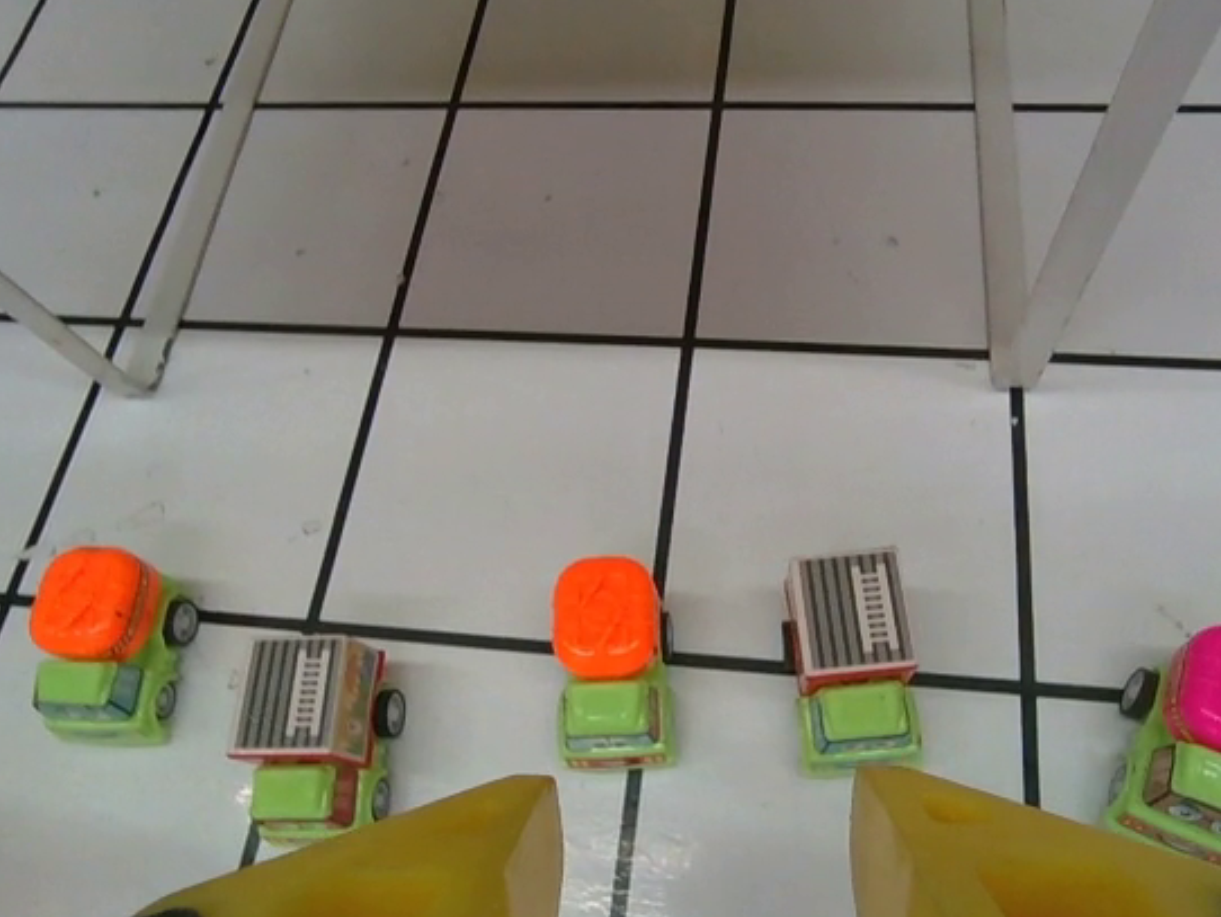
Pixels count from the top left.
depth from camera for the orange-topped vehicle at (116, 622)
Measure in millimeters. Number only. 228
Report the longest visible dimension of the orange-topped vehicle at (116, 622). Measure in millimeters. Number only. 52
